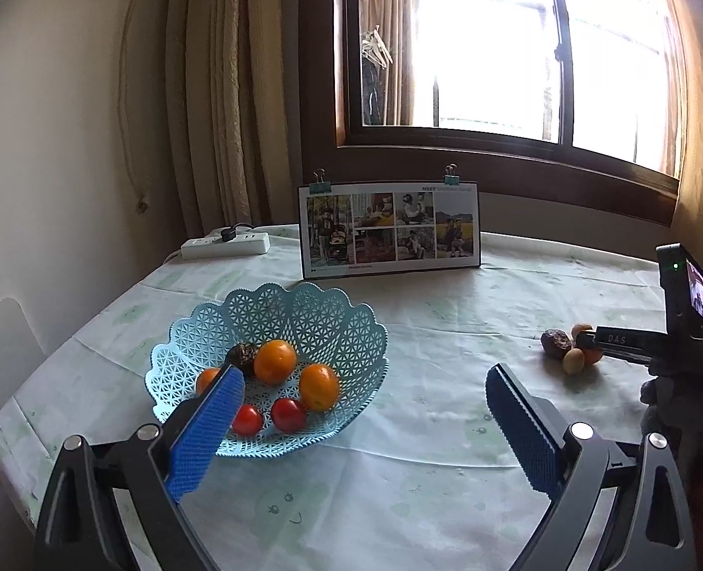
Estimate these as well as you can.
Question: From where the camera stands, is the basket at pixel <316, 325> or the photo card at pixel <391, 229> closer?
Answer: The basket

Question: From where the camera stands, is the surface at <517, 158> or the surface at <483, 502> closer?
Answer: The surface at <483, 502>

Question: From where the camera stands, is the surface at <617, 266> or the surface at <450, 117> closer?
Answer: The surface at <617, 266>

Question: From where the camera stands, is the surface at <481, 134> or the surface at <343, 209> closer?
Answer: The surface at <343, 209>

